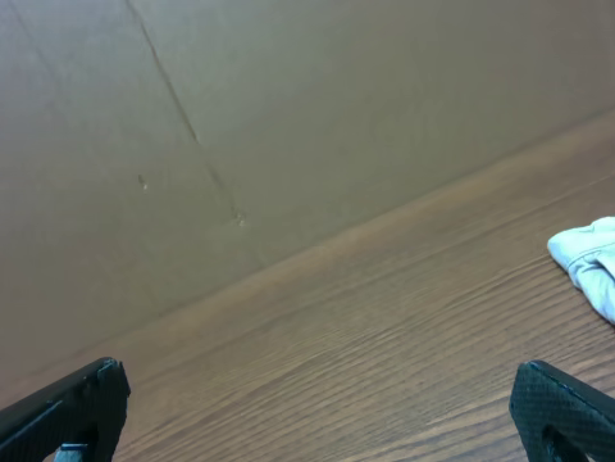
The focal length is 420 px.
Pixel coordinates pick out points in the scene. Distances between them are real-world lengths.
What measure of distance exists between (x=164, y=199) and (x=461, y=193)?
17.03 inches

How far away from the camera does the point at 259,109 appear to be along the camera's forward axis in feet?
1.929

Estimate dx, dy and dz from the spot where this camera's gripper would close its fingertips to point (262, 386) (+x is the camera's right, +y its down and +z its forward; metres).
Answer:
(-0.047, 0.120, 0.318)

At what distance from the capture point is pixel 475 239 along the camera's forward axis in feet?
1.537

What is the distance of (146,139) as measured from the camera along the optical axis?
1.944ft

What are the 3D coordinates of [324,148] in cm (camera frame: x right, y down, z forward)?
(2.6, -12.2, 61.1)

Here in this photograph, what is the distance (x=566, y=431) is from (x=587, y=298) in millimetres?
307

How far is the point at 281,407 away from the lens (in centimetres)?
37.7

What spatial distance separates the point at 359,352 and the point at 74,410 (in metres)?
0.339

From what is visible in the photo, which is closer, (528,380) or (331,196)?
(528,380)

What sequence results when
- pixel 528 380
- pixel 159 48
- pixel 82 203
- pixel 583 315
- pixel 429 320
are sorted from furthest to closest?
pixel 82 203
pixel 159 48
pixel 429 320
pixel 583 315
pixel 528 380

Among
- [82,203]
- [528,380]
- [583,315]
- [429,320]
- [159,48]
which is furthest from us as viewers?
[82,203]

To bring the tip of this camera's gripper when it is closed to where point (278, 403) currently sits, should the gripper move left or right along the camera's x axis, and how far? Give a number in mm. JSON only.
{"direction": "left", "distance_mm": 29}

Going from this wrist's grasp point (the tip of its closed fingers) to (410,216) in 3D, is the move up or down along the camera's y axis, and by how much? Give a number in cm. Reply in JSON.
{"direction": "up", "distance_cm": 5.6}

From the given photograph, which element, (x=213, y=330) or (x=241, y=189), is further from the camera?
(x=241, y=189)

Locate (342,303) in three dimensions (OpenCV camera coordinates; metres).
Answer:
(0.041, 0.083, 0.479)

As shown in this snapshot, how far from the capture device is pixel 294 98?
585 mm

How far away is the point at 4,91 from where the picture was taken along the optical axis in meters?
0.559

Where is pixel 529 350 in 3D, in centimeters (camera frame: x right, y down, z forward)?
(16.8, 9.0, 30.7)

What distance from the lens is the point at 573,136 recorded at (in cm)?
57.7

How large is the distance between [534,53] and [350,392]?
540mm

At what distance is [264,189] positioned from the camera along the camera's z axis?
62.7 centimetres

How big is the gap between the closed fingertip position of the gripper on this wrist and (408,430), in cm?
24.0

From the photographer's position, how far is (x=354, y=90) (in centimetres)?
58.7

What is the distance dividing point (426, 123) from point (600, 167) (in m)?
0.231

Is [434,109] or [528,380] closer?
[528,380]

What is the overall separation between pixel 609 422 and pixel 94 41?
64.5cm
